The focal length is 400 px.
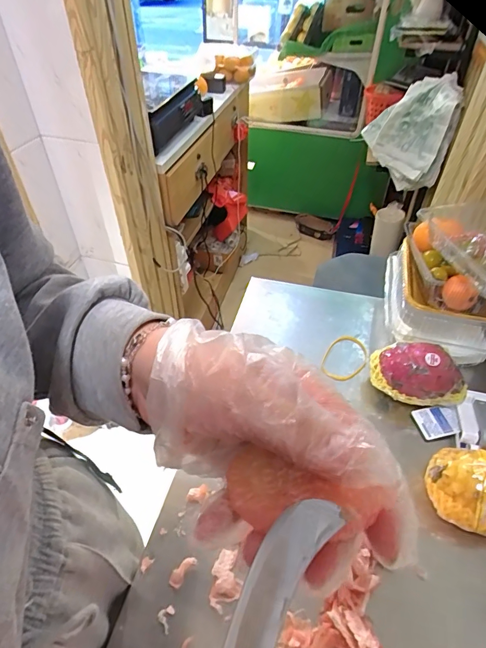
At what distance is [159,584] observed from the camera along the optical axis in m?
0.424

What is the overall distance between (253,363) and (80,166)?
844 millimetres

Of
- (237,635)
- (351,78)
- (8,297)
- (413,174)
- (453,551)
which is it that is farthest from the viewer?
(351,78)

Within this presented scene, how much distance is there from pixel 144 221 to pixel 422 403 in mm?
742

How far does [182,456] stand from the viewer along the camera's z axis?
20.3cm

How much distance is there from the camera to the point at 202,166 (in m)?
1.226

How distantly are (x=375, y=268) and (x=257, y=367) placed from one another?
128.0 centimetres

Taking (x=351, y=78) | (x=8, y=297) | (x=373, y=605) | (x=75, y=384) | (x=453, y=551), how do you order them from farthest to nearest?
(x=351, y=78) > (x=453, y=551) > (x=373, y=605) > (x=75, y=384) > (x=8, y=297)

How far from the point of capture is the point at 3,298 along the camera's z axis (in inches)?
7.47

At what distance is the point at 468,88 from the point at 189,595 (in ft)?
4.245

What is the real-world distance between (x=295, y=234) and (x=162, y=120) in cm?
131.4

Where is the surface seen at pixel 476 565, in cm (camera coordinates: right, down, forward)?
(26.7, 27.5, 45.3)

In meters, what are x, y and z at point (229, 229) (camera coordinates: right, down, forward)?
(-0.058, -0.393, 1.659)

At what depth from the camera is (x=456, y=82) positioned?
115.5 centimetres

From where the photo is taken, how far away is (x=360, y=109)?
5.788ft

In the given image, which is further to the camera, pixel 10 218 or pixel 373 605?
pixel 373 605

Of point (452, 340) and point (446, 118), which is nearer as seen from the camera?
point (452, 340)

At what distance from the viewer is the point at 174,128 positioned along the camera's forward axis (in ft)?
3.418

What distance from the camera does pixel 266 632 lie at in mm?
135

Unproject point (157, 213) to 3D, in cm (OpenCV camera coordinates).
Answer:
(-22.8, -29.3, 105.4)

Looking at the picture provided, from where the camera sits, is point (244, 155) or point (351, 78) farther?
point (351, 78)

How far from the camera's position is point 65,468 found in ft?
1.215

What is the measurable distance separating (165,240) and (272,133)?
1.257 metres
